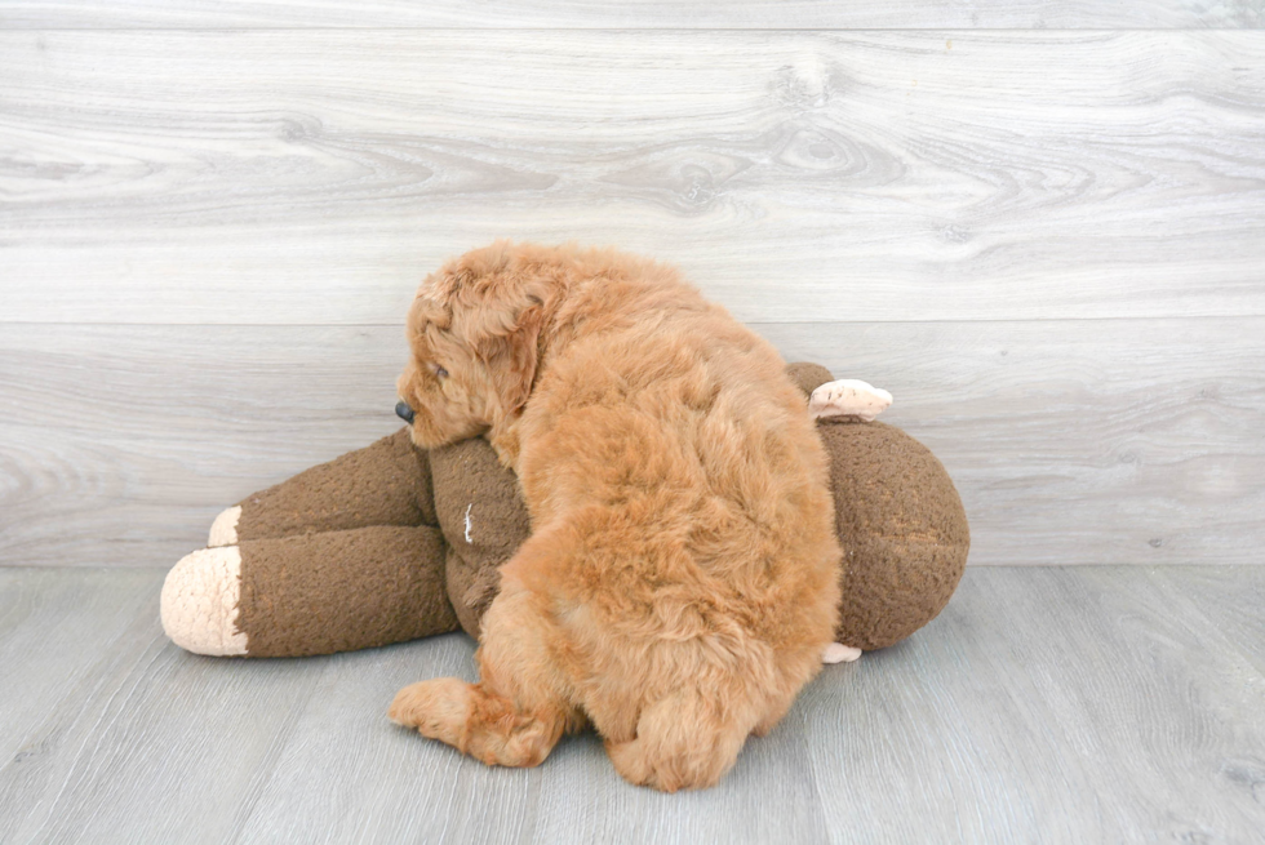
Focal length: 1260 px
Operator: how long is the brown stuffed animal seen at (471,519) actually, not in the image
Use cm. Digits only.
Robot: 51.5
Operator: What is the true 3D distance from the golden brown puppy seen at (626,512) to the brown stuffed animal seen at (471,519) (cm)? Digits only.
Robot: 15.9
Operator: Which of the golden brown puppy seen at (626,512) and the brown stuffed animal seen at (471,519) is the camera farther from?
Robot: brown stuffed animal
